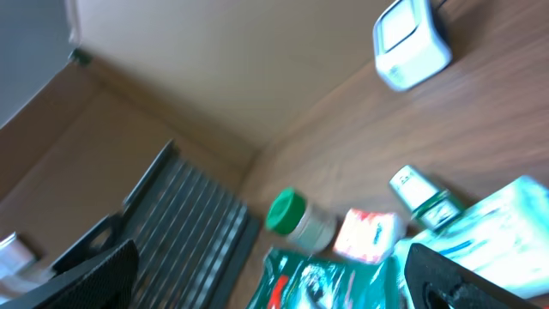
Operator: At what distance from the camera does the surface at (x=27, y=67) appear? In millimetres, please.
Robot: 961 millimetres
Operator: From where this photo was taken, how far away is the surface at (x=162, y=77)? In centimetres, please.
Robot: 102.6 centimetres
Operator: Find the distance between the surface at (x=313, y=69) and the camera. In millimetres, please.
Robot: 742 millimetres
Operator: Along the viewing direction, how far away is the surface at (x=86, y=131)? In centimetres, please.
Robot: 92.5 centimetres
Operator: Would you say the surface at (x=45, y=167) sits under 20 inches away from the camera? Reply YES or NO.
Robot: NO
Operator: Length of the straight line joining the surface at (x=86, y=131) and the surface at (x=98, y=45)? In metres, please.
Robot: 0.336 metres
